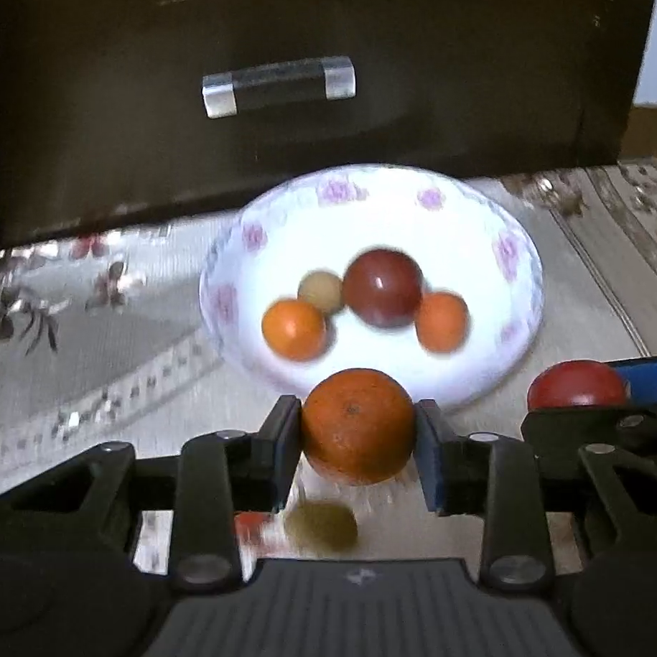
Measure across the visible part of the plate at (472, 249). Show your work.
Actual span ≈ 17.9 cm
Edges: (202, 272), (542, 295)
Span in pixels = sqrt((542 - 202)^2 + (295 - 272)^2) = 341 px
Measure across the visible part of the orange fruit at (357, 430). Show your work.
Actual span ≈ 3.2 cm
Edges: (357, 368), (357, 483)
Span in pixels = 483 - 368 = 115 px
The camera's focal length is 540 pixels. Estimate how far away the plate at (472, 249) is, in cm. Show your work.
Depth = focal length * actual span / span in pixels = 540 * 17.9 / 341 = 28.3 cm
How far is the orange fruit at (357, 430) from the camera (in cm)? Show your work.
Depth = focal length * actual span / span in pixels = 540 * 3.2 / 115 = 15.0 cm
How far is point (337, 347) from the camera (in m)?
0.28
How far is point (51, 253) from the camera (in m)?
0.33
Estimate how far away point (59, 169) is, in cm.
31.0
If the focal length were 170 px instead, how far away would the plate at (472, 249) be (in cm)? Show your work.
Depth = focal length * actual span / span in pixels = 170 * 17.9 / 341 = 8.9 cm
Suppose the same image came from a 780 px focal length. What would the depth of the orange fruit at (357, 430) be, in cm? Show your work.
Depth = focal length * actual span / span in pixels = 780 * 3.2 / 115 = 21.7 cm
